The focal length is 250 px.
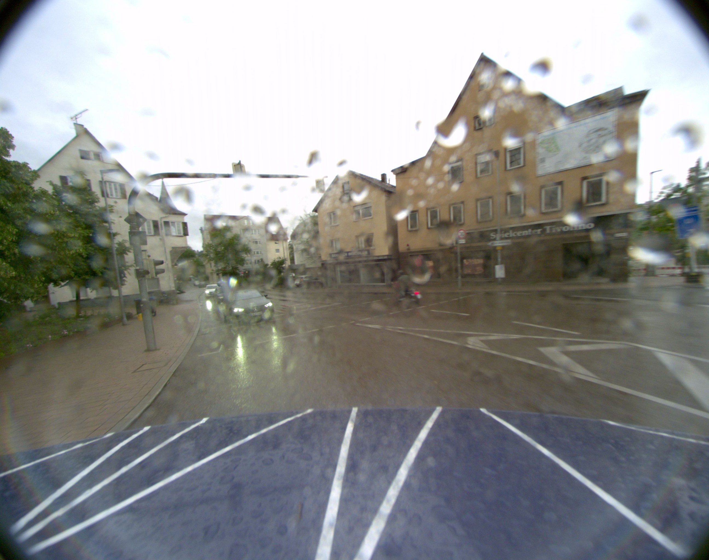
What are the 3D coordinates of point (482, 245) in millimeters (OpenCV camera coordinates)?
(8504, -2470, 16664)

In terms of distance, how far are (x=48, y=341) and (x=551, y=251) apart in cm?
2327

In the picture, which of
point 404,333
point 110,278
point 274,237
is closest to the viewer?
point 404,333

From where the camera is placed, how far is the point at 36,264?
29.8ft

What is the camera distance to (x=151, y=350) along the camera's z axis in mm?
7362

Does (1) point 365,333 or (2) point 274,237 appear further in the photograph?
(2) point 274,237

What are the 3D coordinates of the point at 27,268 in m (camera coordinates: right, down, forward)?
(-10.50, -0.47, 7.95)

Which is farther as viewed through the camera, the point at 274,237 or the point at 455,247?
the point at 274,237

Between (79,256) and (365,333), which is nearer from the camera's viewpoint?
(365,333)

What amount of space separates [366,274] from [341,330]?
1685 cm

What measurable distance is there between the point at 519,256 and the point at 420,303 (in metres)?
9.25

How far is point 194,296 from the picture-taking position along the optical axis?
3254 cm

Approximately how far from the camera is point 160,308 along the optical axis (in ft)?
70.5

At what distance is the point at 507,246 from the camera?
1556 cm

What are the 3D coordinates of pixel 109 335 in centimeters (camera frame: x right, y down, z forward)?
(-1114, 238, 1125)

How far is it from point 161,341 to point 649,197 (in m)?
33.1

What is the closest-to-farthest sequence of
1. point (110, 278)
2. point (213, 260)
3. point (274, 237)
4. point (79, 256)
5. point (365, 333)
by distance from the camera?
point (365, 333) < point (79, 256) < point (110, 278) < point (213, 260) < point (274, 237)

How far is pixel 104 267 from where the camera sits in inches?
590

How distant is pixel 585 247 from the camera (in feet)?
50.8

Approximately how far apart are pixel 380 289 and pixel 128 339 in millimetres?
15769

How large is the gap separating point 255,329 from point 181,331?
3.52 meters

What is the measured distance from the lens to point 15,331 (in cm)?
1008

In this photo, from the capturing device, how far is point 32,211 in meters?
7.91
